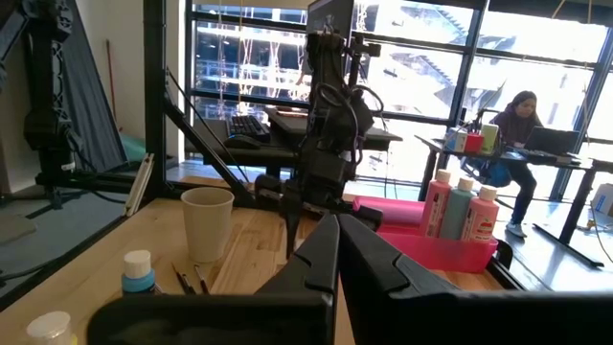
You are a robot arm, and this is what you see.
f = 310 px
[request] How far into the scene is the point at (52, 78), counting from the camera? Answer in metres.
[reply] Close to 0.652 metres.
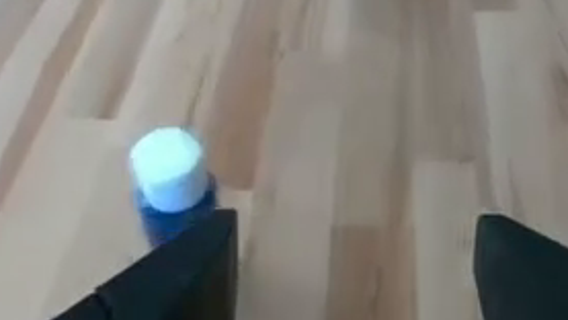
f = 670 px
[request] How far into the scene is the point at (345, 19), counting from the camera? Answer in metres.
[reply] Close to 0.462 metres.
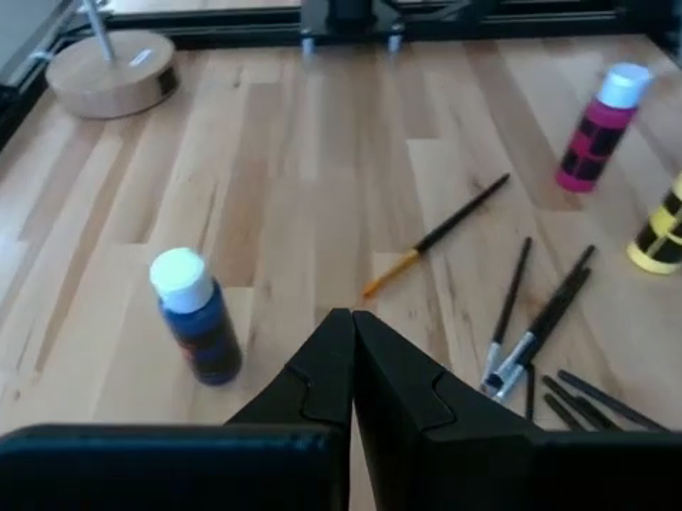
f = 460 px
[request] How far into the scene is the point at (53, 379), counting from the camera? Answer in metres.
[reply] Close to 0.283 metres.
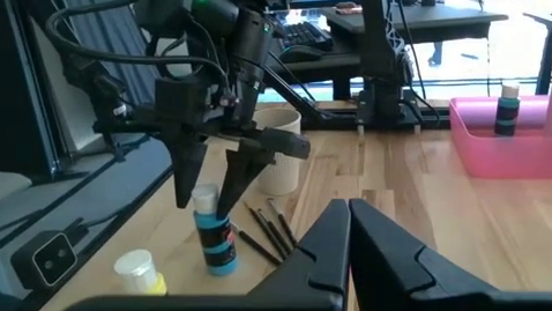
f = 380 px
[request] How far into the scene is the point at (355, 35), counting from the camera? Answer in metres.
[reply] Close to 1.024 metres.
